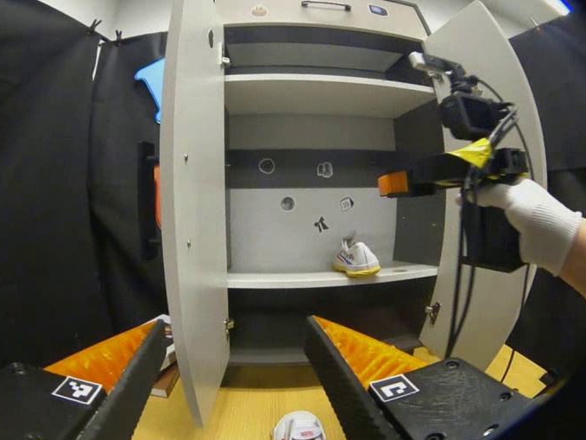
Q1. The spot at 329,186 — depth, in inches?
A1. That's 29.0 in.

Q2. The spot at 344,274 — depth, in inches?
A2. That's 21.6 in.

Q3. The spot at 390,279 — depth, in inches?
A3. That's 20.7 in.

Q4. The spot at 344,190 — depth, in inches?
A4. That's 29.3 in.

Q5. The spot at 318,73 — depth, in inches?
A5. That's 27.9 in.

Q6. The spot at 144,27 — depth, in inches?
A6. That's 39.2 in.

